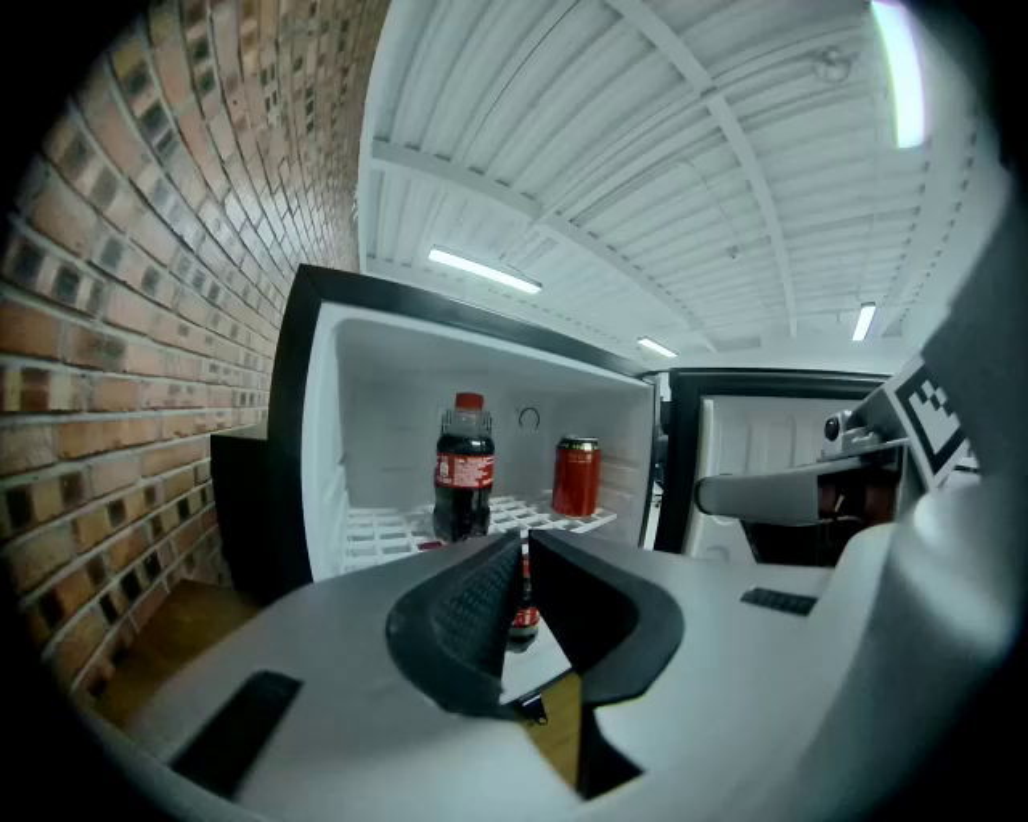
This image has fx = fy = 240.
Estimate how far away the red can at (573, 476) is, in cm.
34.1
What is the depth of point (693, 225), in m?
1.416
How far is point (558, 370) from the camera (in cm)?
23.6
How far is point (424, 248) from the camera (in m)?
2.099
